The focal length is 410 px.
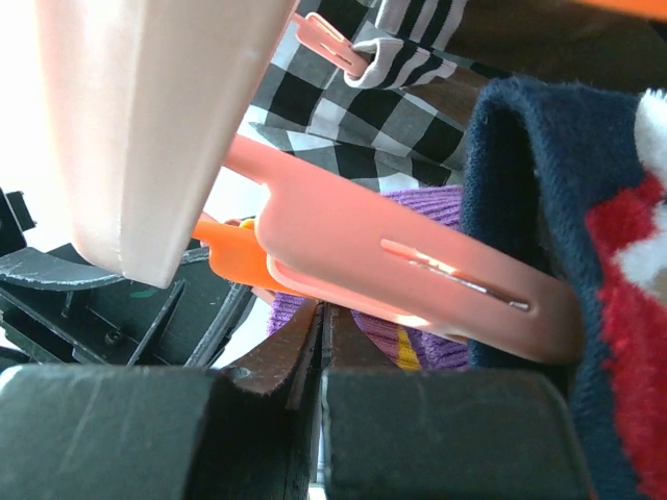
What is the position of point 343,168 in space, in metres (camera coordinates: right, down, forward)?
(0.002, -0.077, 0.396)

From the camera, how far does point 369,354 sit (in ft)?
0.283

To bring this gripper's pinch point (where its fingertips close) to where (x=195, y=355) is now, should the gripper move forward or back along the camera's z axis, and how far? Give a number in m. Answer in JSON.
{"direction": "forward", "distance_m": 0.028}

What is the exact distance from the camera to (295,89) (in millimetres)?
368

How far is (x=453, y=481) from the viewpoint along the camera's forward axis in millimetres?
28

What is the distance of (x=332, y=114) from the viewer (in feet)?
1.297

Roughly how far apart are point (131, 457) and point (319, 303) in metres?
0.096

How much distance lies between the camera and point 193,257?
163 millimetres

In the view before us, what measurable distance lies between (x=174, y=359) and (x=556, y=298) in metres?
0.161

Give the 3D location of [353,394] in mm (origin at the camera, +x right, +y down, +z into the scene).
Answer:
(1, 12, 33)

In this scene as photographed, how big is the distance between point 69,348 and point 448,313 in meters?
0.184

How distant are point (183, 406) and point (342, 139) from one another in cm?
38.8

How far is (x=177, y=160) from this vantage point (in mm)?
79

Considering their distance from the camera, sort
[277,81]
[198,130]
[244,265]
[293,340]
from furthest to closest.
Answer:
[277,81] > [244,265] > [293,340] > [198,130]

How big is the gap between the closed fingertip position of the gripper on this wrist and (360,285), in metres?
0.066

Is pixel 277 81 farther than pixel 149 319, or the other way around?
pixel 277 81

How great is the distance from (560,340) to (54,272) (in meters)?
0.198

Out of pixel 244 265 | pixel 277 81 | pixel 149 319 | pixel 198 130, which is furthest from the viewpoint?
pixel 277 81

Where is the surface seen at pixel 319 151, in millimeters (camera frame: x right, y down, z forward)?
(-21, -93, 394)

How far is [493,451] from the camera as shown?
30 millimetres

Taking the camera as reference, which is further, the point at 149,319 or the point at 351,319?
the point at 149,319

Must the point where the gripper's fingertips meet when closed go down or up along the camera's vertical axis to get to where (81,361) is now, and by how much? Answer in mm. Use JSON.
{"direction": "down", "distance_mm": 33}

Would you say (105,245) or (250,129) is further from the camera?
(250,129)

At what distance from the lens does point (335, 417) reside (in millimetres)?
32

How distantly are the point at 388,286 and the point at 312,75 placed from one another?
326mm

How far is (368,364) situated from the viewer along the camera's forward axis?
0.263 ft

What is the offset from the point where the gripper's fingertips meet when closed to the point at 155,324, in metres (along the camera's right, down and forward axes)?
(-0.075, 0.015, 0.027)
